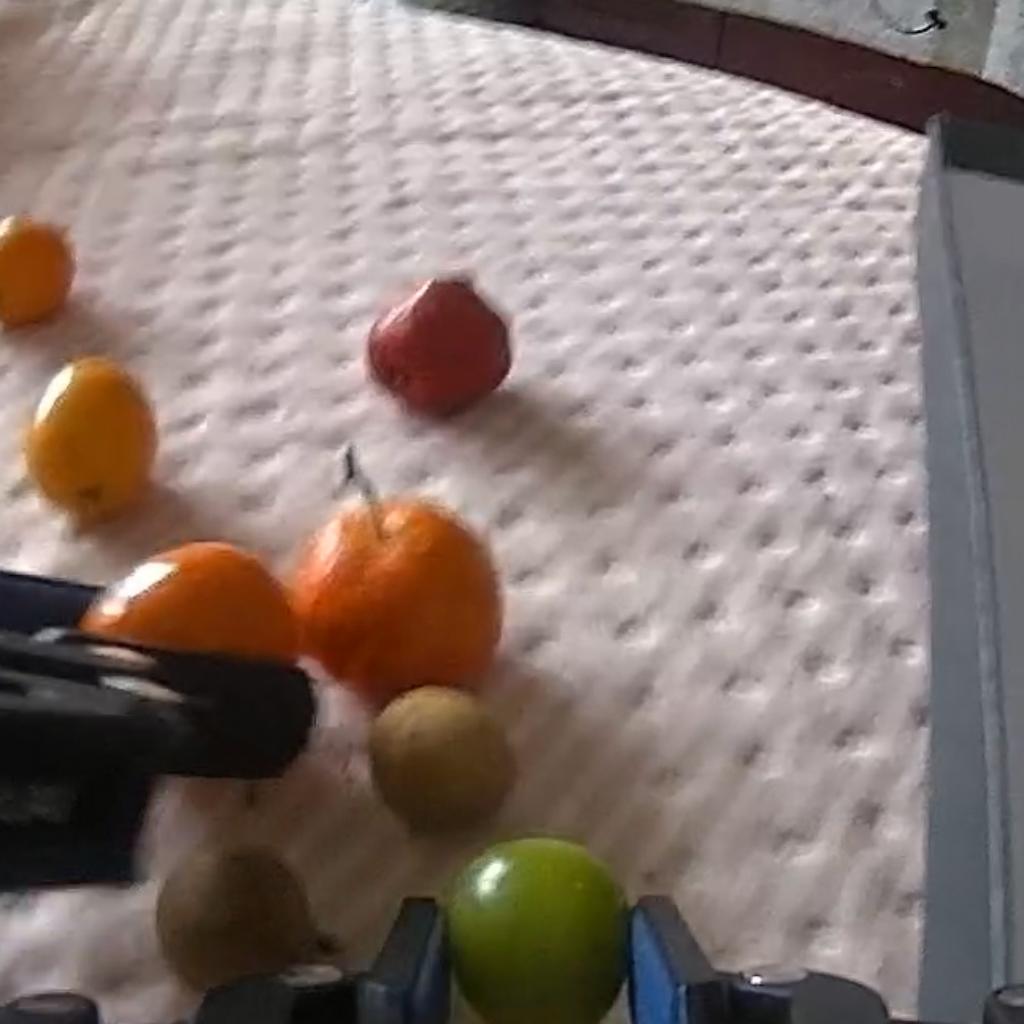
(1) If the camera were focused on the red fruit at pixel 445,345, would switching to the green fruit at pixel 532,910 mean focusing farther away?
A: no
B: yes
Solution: A
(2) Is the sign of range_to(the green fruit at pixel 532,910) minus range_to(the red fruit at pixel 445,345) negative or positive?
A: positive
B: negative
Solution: B
